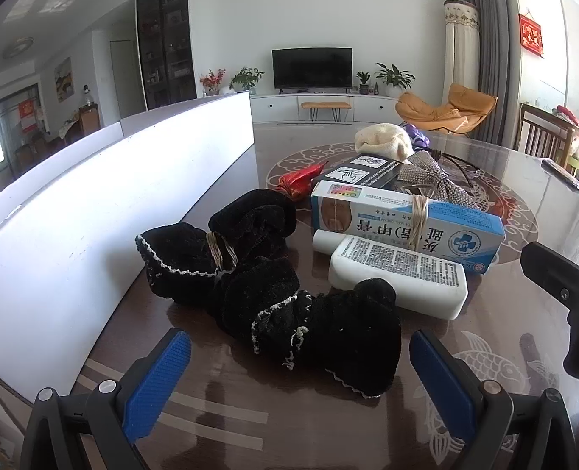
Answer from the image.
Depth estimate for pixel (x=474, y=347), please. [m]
about 0.123 m

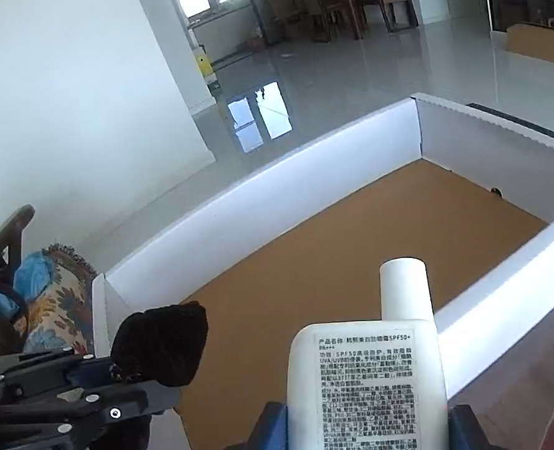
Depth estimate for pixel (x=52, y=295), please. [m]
about 0.831 m

